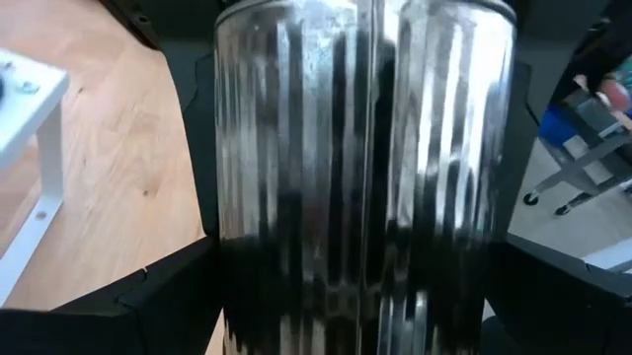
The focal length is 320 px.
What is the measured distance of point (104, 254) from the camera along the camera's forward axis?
0.872 feet

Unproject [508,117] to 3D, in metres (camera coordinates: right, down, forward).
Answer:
(0.052, -0.017, 0.087)

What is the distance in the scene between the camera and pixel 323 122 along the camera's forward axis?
66 millimetres

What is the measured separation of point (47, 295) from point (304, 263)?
0.261 metres

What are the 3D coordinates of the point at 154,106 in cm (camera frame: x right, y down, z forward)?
(-20.4, -9.3, 39.5)

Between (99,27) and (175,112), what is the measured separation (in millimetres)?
171

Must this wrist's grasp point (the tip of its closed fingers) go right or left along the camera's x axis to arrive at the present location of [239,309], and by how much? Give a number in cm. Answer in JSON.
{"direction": "left", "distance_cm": 3.0}

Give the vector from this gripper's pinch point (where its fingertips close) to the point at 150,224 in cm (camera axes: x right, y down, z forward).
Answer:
(-16.9, 2.2, 19.2)

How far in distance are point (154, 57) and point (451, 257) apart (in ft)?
1.641

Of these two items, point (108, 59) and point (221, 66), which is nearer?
point (221, 66)

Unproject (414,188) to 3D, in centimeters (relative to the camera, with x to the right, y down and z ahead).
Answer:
(2.0, 0.2, 6.8)

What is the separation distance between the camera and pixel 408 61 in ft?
0.205

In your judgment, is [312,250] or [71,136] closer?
[312,250]

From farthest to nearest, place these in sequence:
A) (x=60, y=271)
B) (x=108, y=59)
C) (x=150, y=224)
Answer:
(x=108, y=59), (x=150, y=224), (x=60, y=271)

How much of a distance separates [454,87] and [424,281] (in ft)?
0.140

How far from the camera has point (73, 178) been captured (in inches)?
11.46

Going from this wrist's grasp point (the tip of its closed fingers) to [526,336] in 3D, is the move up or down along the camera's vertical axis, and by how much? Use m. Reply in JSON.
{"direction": "down", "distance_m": 0.020}

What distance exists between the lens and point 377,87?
63 millimetres

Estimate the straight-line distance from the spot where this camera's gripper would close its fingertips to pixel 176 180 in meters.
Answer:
0.288

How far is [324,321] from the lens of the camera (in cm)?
7.2

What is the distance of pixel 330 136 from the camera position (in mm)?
66

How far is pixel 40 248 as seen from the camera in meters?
0.246

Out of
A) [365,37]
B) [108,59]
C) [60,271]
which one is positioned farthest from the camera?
[108,59]

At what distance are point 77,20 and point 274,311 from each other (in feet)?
1.712

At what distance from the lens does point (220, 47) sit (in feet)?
0.252

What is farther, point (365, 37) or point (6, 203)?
point (6, 203)

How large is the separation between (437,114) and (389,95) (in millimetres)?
11
